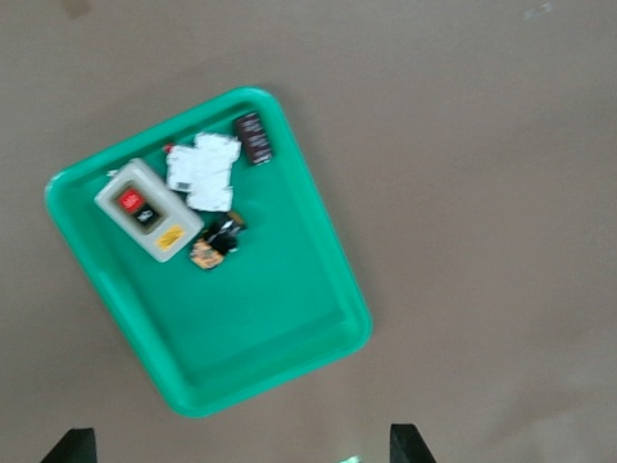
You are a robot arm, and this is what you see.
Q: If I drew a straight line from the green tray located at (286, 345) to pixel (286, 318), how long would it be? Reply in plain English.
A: Straight-line distance, the green tray located at (286, 345) to pixel (286, 318): 3.6 centimetres.
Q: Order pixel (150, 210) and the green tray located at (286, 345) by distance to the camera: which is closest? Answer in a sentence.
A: When pixel (150, 210) and the green tray located at (286, 345) are compared by distance to the camera, the closer is pixel (150, 210).
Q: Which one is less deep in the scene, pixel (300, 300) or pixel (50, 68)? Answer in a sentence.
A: From the camera's viewpoint, the closer of pixel (300, 300) and pixel (50, 68) is pixel (50, 68).
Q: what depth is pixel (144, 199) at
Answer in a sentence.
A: The distance between the lens and pixel (144, 199) is 49.0 centimetres.
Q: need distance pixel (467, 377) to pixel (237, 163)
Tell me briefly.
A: Straight-line distance, pixel (467, 377) to pixel (237, 163): 41.6 centimetres.
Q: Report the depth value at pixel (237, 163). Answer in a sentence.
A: The range from the camera to pixel (237, 163) is 54.2 centimetres.
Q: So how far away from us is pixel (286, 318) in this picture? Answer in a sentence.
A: The estimated depth of pixel (286, 318) from the camera is 60.4 centimetres.
